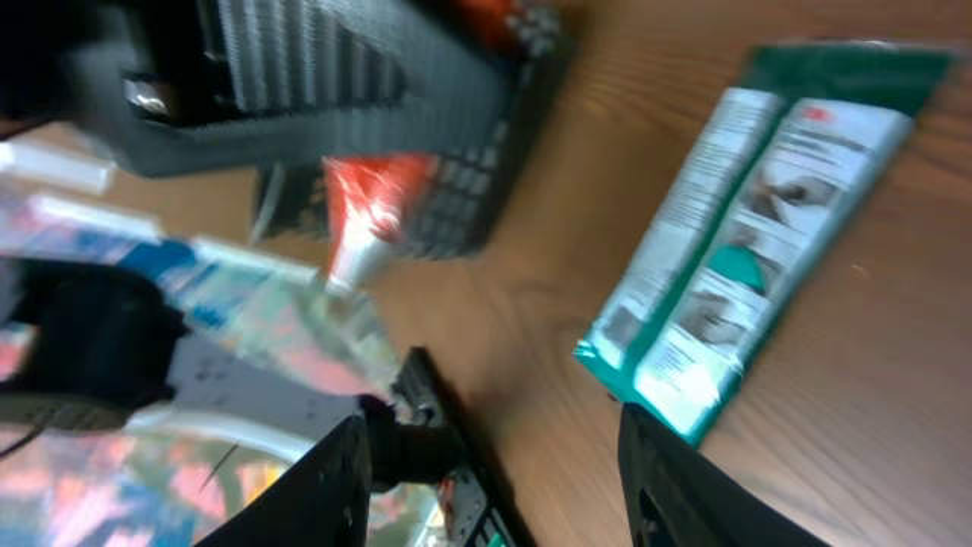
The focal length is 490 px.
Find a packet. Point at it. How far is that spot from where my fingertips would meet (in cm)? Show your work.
Where the fingertips would meet: pixel (480, 452), depth ≈ 9.5 cm
Packet: pixel (808, 128), depth ≈ 32.7 cm
Forward = object depth - fingertip depth = 32.7 - 9.5 = 23.2 cm
Right of the fingertips ≈ 22.0 cm
Down from the fingertips ≈ -13.0 cm
Total distance = sqrt(forward^2 + right^2 + down^2) = sqrt(23.2^2 + 22.0^2 + (-13.0)^2) = 34.5 cm
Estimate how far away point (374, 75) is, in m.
0.081
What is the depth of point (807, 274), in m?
0.315
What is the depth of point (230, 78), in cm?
8.6
